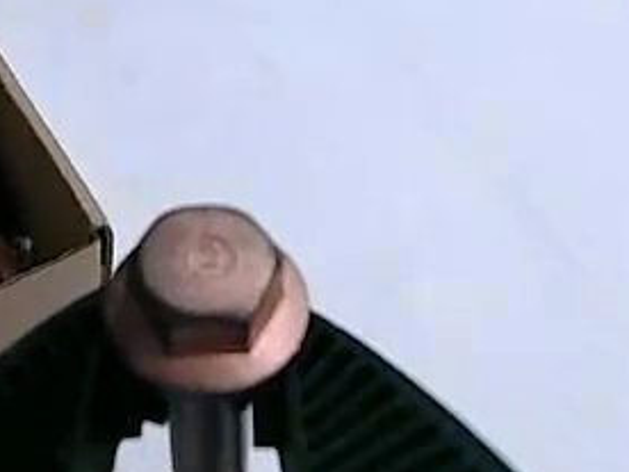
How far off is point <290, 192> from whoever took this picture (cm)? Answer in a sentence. The camera is 34.0 centimeters from point <290, 192>.
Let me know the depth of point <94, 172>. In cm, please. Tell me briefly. Roughly 33.0 centimeters from the viewpoint.
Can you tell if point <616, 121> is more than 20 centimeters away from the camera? yes
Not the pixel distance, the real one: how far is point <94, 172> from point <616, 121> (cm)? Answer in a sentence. My estimate is 19.1 centimeters.
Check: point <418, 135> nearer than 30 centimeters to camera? no
